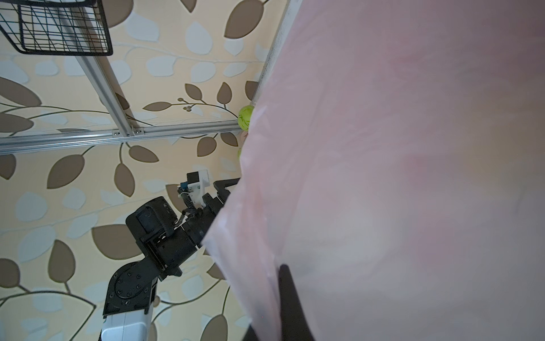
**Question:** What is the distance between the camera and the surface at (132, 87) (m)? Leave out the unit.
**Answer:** 0.519

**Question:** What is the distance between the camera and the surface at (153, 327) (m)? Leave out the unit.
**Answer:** 0.545

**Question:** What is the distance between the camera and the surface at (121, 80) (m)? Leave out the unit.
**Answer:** 0.487

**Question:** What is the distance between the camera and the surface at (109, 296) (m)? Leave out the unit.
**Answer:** 0.286

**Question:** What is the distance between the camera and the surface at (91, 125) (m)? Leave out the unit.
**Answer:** 0.592

